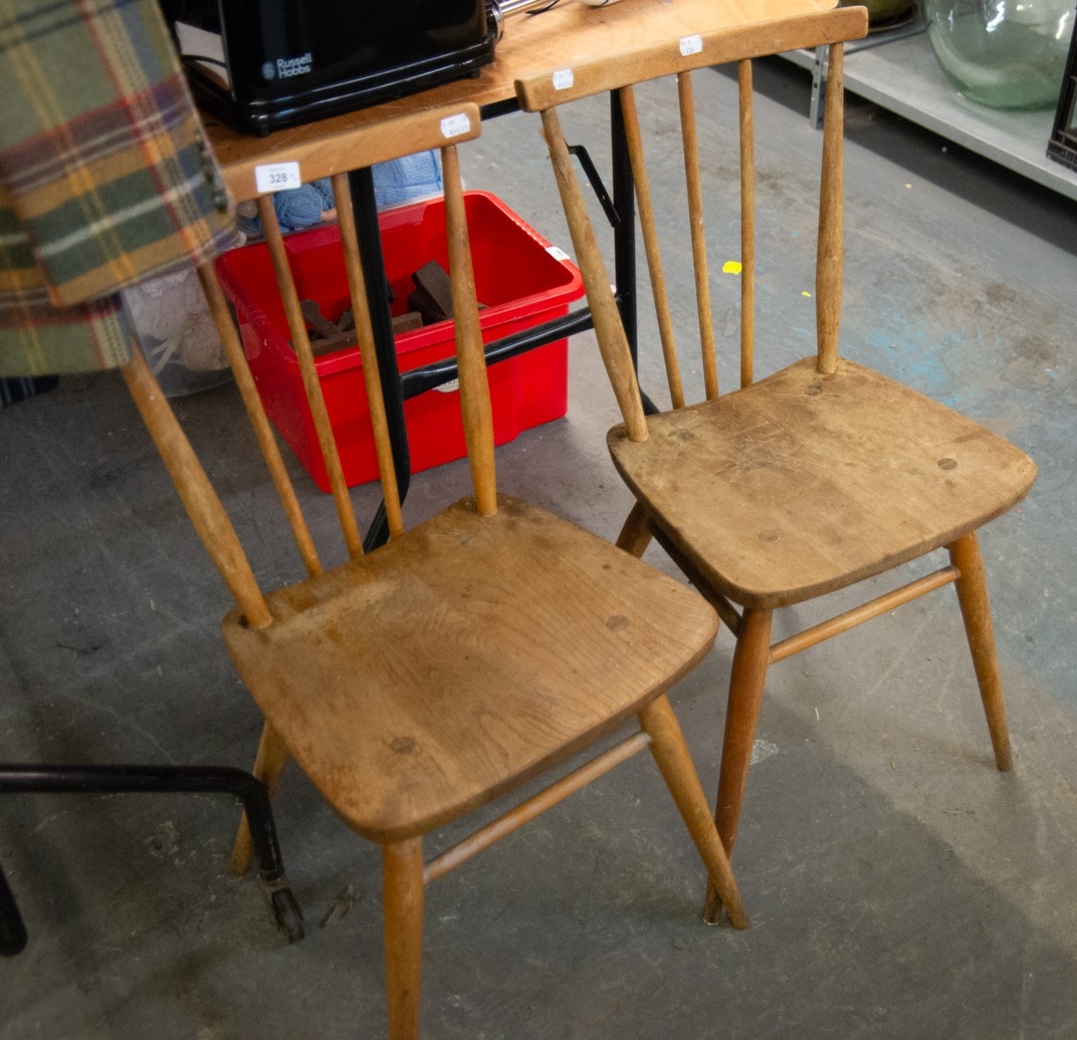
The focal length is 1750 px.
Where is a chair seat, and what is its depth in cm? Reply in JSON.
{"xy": [464, 662], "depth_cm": 159.3}
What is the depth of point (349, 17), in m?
1.747
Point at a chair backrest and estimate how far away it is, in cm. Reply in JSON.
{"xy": [464, 324], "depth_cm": 166.7}
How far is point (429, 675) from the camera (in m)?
1.584
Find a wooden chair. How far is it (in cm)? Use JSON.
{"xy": [789, 428], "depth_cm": 183.1}
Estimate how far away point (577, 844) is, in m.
1.904
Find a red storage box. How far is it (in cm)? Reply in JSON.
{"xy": [407, 247], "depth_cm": 249.8}
